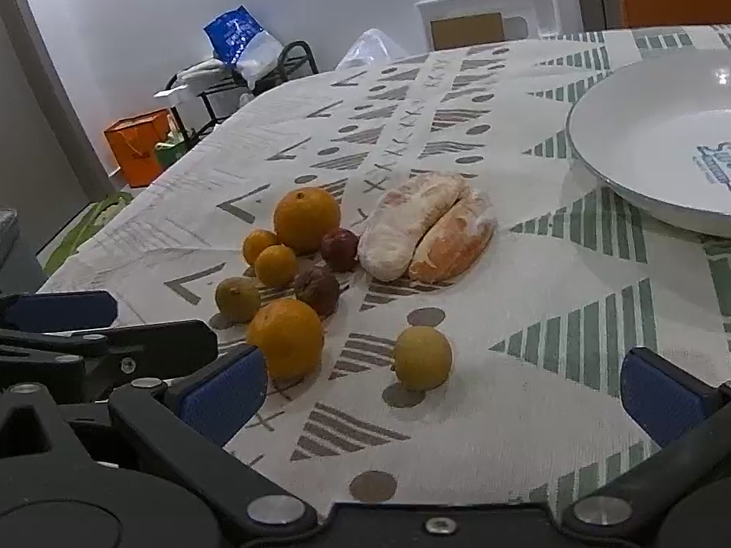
Query: To get to the white plate at column 720, row 143, does the small yellowish round fruit at column 422, row 358 need to travel up or down in the frame?
1) down
2) up
Result: 2
Query: which direction does the small yellowish round fruit at column 422, row 358 need to be dragged to reach the white plate at column 720, row 143, right or left?
1) right
2) left
Result: 1
Query: Is the small orange fruit at column 306, row 214 farther from the camera or closer to it than the small yellowish round fruit at column 422, row 358?
1) closer
2) farther
Result: 2
Query: Which way across the photo must the white plate at column 720, row 143 be dragged so that it reaches the small orange fruit at column 306, row 214? Choose right or left.
1) right
2) left
Result: 2
Query: In terms of width, is the small yellowish round fruit at column 422, row 358 larger than 5.9 cm?
1) No
2) Yes
Result: 1
